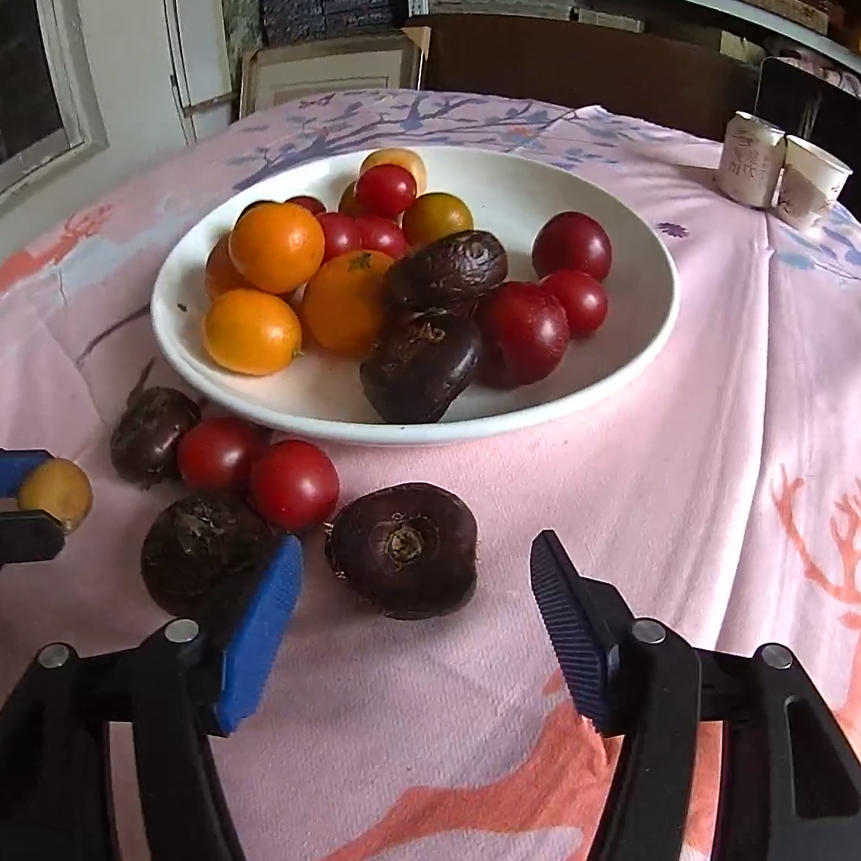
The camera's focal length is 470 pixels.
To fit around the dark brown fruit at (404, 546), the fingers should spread 41mm.
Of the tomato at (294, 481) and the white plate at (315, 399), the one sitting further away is the white plate.
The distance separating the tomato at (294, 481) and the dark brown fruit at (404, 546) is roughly 40mm.
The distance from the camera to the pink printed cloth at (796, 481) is 147mm.
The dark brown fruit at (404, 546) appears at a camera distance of 120mm.
